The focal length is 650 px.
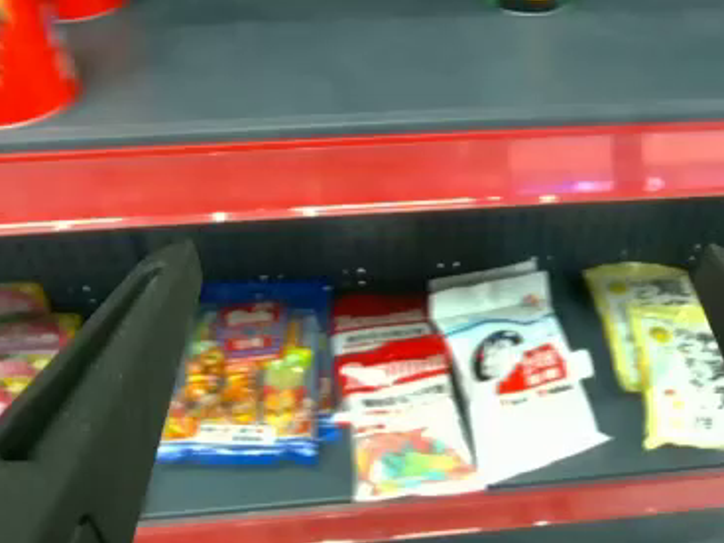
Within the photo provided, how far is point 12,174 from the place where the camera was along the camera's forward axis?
0.327m

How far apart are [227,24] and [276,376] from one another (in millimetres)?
364

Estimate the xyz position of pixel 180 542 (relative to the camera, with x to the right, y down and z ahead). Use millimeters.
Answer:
(-171, 254, 607)

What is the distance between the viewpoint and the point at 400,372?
662mm

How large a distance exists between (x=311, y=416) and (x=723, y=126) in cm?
45.1

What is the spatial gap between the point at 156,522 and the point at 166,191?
39.7 centimetres

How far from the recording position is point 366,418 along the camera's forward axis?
0.640 meters

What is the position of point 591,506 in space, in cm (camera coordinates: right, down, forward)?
(23.0, 23.7, 62.8)

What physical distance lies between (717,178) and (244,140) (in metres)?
0.252

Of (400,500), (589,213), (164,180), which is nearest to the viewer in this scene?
(164,180)

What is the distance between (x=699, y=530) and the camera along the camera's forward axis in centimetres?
95.1

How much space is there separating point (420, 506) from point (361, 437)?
87 millimetres

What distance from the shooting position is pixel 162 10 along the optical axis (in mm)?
454

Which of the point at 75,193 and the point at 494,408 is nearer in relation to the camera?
the point at 75,193

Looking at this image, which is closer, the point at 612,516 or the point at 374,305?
the point at 612,516

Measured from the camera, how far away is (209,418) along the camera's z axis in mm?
642

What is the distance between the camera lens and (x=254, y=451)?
24.53 inches

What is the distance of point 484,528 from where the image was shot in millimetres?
626

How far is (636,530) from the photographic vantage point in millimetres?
959

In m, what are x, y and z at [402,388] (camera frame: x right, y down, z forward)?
(0.040, 0.120, 0.652)

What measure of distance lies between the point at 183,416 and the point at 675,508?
51.1 centimetres

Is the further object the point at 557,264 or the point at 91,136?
the point at 557,264

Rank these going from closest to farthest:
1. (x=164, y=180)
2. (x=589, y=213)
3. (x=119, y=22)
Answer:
(x=164, y=180), (x=119, y=22), (x=589, y=213)
